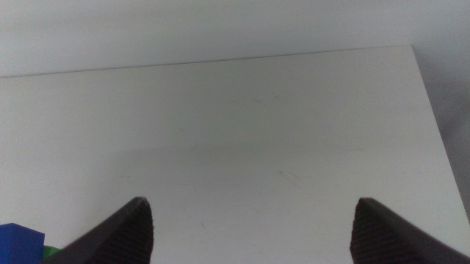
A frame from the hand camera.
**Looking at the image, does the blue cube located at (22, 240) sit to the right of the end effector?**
No

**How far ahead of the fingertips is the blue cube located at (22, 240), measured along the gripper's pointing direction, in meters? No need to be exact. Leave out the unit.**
0.18

